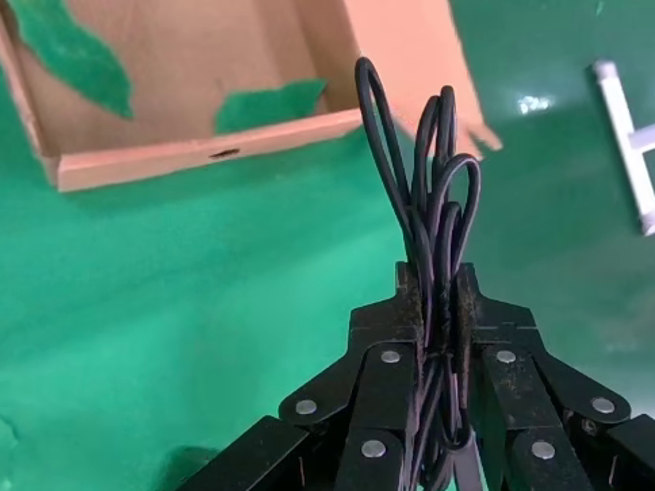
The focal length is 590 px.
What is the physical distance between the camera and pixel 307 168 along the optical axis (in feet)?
1.295

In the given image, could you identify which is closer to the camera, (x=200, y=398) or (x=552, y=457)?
(x=552, y=457)

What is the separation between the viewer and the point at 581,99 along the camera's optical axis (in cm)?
151.2

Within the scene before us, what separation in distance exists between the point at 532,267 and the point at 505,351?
1340mm

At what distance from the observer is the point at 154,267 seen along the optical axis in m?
0.349

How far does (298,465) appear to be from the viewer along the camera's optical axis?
93mm

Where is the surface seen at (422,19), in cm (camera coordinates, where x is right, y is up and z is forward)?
(8.2, 19.0, 49.9)

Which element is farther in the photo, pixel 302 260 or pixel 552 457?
pixel 302 260

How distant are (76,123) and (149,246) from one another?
7.8cm

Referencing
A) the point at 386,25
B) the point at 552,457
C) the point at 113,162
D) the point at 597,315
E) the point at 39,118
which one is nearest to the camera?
the point at 552,457

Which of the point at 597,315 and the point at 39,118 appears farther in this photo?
the point at 597,315

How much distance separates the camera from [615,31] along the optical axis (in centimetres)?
160.0

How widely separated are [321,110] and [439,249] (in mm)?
274

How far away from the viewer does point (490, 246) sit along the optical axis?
133.5 centimetres

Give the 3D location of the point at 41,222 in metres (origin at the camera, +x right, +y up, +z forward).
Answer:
(-0.150, 0.012, 0.332)

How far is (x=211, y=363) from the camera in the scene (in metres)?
0.351

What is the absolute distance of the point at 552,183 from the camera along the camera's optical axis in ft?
4.701

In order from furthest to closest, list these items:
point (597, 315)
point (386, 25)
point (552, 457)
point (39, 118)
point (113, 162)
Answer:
point (597, 315) > point (386, 25) > point (39, 118) > point (113, 162) > point (552, 457)

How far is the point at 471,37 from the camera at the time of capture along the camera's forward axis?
140.3cm

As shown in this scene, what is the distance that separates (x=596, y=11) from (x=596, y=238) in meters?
0.646

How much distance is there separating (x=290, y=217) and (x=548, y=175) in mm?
1206

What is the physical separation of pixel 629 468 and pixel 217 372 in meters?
0.290

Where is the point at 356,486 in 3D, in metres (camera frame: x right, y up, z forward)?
(0.004, -0.034, 0.082)
